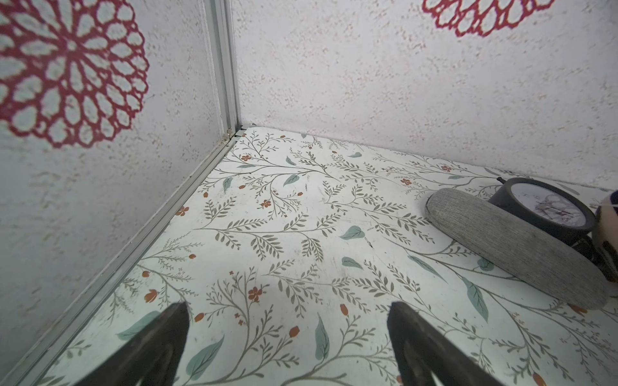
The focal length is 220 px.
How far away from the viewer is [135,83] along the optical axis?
0.848 ft

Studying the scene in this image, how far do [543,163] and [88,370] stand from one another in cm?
66.0

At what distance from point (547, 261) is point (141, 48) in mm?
482

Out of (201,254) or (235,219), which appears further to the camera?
(235,219)

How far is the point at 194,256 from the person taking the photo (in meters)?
0.235

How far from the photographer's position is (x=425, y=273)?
0.227m

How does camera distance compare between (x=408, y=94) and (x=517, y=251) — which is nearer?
(x=517, y=251)

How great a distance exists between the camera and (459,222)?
0.251m

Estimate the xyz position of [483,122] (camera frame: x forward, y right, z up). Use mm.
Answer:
(376, 331, 113)

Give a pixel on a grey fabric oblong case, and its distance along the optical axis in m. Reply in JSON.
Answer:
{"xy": [515, 254], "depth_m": 0.221}

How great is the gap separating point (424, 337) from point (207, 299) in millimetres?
188

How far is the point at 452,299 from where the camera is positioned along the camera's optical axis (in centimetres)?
20.8

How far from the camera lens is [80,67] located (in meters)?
0.206

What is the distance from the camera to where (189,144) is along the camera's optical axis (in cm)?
36.3

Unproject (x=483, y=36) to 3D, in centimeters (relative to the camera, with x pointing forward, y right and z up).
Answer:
(31.5, 27.7, 21.2)

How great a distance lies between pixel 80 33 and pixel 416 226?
1.314 feet

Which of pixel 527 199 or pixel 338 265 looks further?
pixel 527 199

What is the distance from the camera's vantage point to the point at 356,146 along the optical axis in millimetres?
399
